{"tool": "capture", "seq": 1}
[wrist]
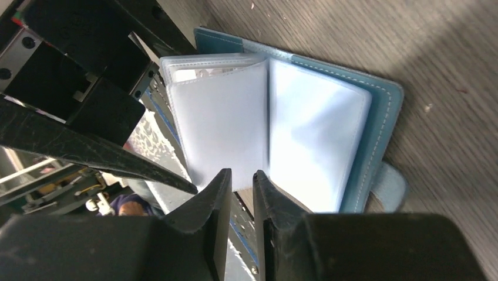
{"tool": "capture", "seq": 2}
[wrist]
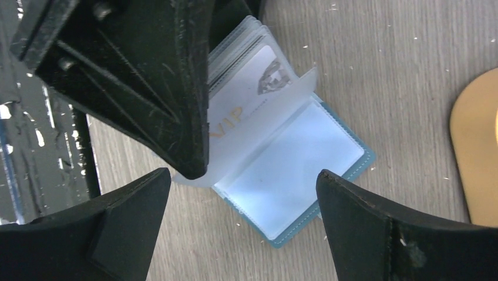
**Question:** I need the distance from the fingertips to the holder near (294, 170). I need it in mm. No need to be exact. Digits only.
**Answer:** 54

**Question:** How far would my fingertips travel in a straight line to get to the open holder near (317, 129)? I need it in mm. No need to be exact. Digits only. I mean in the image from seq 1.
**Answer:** 50

